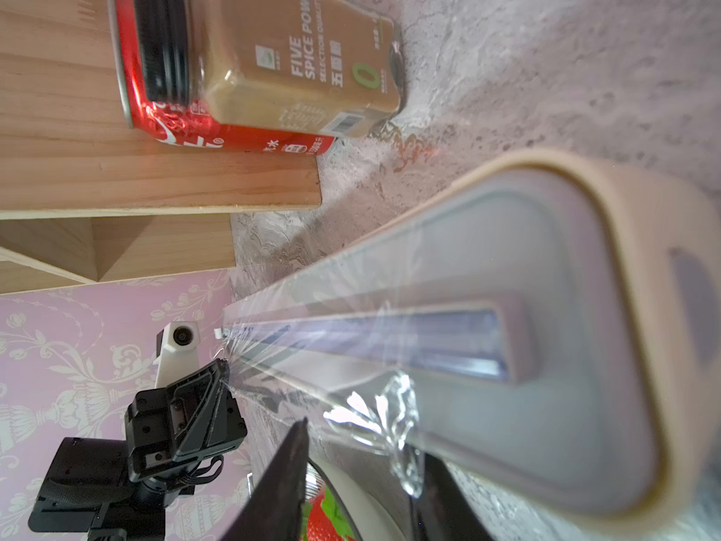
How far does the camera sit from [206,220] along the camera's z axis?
21.30 inches

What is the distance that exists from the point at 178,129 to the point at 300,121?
65 millimetres

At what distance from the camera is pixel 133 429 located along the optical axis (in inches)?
10.87

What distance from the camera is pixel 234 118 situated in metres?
0.13

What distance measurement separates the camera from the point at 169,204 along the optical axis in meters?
0.18

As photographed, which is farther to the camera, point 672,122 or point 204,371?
point 204,371

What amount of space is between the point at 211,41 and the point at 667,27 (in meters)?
0.13

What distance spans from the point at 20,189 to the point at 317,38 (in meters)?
0.16

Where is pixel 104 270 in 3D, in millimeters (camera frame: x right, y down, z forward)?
(-395, -1, 454)

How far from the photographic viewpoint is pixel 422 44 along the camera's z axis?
0.442 feet

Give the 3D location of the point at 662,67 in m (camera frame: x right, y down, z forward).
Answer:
(0.073, -0.046, 0.075)

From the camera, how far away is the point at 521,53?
0.10 meters

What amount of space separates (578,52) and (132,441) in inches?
15.30

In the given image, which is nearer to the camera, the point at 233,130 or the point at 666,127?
the point at 666,127

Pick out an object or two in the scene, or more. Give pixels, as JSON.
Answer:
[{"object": "plastic wrap", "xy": [382, 407]}]

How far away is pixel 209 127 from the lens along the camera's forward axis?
0.15m

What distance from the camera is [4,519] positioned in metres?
0.49

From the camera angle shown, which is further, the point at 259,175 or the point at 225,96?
the point at 259,175
